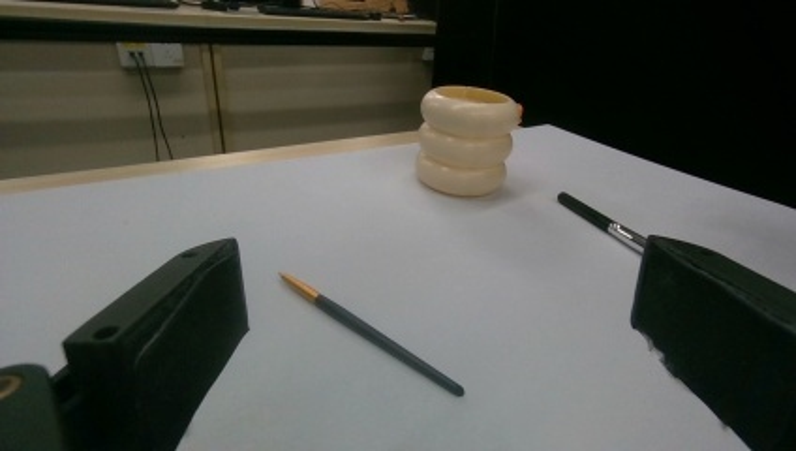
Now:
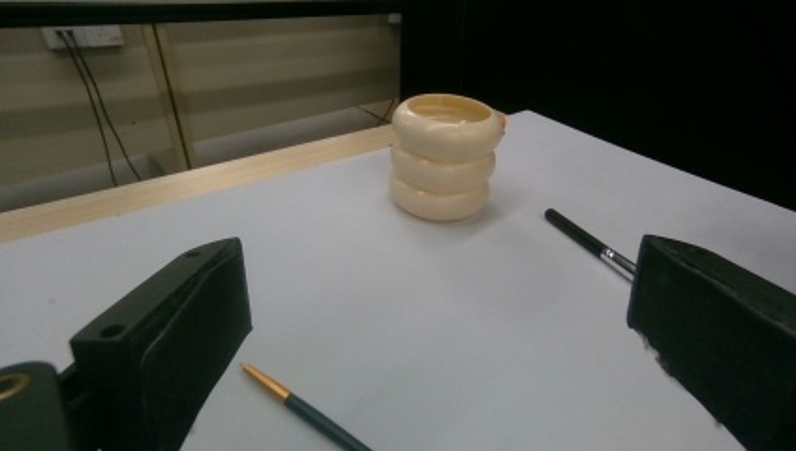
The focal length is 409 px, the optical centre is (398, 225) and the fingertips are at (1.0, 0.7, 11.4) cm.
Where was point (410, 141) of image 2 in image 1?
[437, 120]
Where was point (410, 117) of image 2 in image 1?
[438, 99]
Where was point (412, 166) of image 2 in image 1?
[438, 143]
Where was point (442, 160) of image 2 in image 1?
[464, 136]
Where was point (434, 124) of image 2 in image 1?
[459, 104]
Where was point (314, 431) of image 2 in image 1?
[339, 324]
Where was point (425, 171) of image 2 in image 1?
[449, 148]
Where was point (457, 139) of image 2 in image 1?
[478, 117]
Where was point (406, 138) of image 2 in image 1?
[434, 117]
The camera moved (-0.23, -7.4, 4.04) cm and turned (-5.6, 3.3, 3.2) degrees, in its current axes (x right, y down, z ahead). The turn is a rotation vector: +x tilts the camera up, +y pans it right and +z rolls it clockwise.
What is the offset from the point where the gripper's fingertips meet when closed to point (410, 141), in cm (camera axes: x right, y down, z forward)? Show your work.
In image 1: (437, 120)
Lens distortion: small
With the camera's turn undone = (437, 120) rotated by (5.6, -3.3, -3.2) degrees = (407, 75)
Disparity in y = 75 - 141 = -66 px
Pixels from centre = 75 - 225 = -150 px
Depth = (focal length × move down - pixels from centre × move ahead) / disparity = (409 × (-7.4) - (-150) × 4.04) / (-66) = (-3026.6 - (-606)) / (-66) = -2420.6 / (-66) = 36.7 cm
Right of the camera = (x - centre x) × depth / focal length = (410 - 398) × 36.7 / 409 = 1.1 cm
Down from the camera = (y - centre y) × depth / focal length = (141 - 225) × 36.7 / 409 = -7.5 cm
From the fingertips = (right, down, depth) - fingertips = (1.1, -7.5, 36.7) - (1.0, 0.7, 11.4) = (0.1, -8.2, 25.3) cm
Would closing now pinch that exact spot? no
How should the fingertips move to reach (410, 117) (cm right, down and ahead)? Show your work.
In image 1: (438, 99)
Lens distortion: small
With the camera's turn undone = (438, 99) rotated by (5.6, -3.3, -3.2) degrees = (407, 53)
Disparity in y = 53 - 117 = -64 px
Pixels from centre = 53 - 225 = -172 px
Depth = (focal length × move down - pixels from centre × move ahead) / disparity = (409 × (-7.4) - (-172) × 4.04) / (-64) = (-3026.6 - (-694.88)) / (-64) = -2331.72 / (-64) = 36.4 cm
Right of the camera = (x - centre x) × depth / focal length = (410 - 398) × 36.4 / 409 = 1.1 cm
Down from the camera = (y - centre y) × depth / focal length = (117 - 225) × 36.4 / 409 = -9.6 cm
From the fingertips = (right, down, depth) - fingertips = (1.1, -9.6, 36.4) - (1.0, 0.7, 11.4) = (0.1, -10.3, 25.0) cm
Would closing now pinch that exact spot? no
